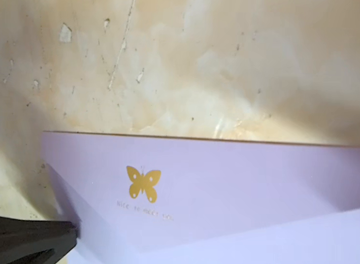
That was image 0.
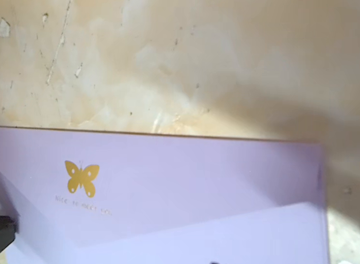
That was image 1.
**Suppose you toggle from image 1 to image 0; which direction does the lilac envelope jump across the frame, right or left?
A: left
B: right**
B

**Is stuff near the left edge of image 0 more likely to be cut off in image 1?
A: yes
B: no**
A

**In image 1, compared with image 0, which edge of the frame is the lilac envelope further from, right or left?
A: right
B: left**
A

